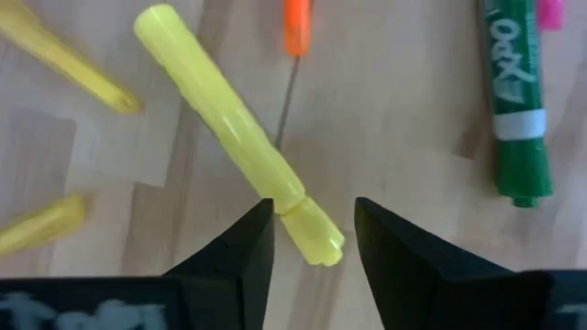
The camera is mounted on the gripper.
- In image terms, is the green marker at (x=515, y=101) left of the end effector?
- No
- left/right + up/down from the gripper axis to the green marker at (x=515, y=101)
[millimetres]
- Right by 77 millimetres, up by 37 millimetres
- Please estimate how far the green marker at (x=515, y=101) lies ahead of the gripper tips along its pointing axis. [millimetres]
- 21 millimetres
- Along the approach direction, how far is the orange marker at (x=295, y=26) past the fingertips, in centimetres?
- 3.9 centimetres
